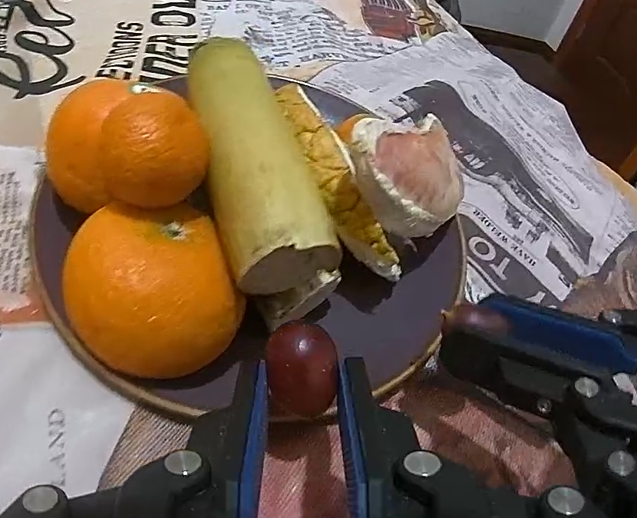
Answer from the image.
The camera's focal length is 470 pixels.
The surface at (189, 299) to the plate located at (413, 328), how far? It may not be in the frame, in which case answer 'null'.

94 mm

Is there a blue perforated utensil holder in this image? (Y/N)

N

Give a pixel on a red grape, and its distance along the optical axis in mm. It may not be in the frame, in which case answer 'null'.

(301, 370), 114 mm

